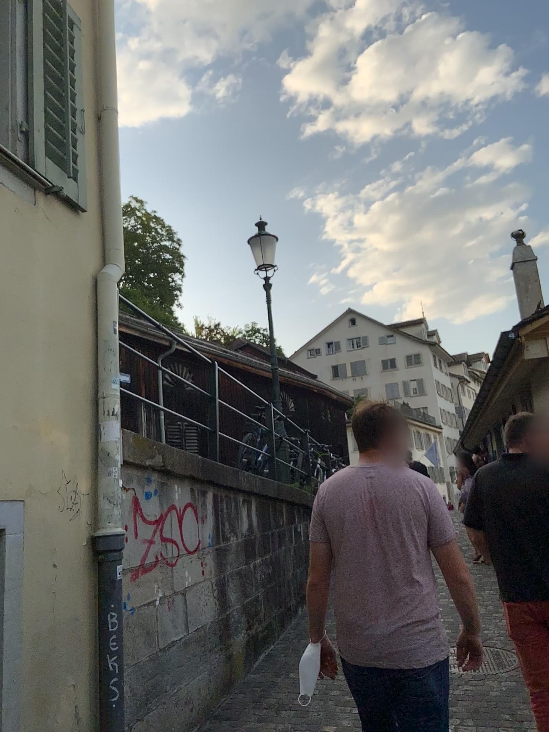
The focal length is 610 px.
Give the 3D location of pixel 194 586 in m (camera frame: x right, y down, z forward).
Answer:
(-0.56, 1.52, 4.22)

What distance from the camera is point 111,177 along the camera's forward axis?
11.9 feet

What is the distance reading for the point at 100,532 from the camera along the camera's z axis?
301 centimetres

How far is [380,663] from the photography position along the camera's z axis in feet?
6.88

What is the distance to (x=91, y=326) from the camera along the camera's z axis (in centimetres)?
315

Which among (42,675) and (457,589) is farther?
(42,675)

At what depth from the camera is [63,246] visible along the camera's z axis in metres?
3.03

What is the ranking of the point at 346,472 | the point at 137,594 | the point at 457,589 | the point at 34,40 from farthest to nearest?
the point at 137,594 > the point at 34,40 > the point at 346,472 > the point at 457,589

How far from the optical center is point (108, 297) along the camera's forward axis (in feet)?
10.6

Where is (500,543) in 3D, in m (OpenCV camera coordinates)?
(1.08, 0.86, 2.96)

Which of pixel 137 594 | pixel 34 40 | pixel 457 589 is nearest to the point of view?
pixel 457 589

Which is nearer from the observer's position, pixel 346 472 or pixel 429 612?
pixel 429 612

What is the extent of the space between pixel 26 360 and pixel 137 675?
1.79m

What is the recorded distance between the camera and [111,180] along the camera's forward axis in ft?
11.9

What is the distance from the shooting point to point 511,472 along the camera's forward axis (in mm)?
2971

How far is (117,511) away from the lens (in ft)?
10.2

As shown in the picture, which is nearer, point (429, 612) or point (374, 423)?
point (429, 612)

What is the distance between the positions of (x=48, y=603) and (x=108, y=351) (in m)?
1.23

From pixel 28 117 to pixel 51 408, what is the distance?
4.46 feet

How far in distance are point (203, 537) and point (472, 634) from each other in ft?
8.52

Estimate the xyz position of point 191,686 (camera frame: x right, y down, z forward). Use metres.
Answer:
(-0.54, 2.06, 3.94)

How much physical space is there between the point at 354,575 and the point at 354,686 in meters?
0.41

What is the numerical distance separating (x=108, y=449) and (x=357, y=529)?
144 cm
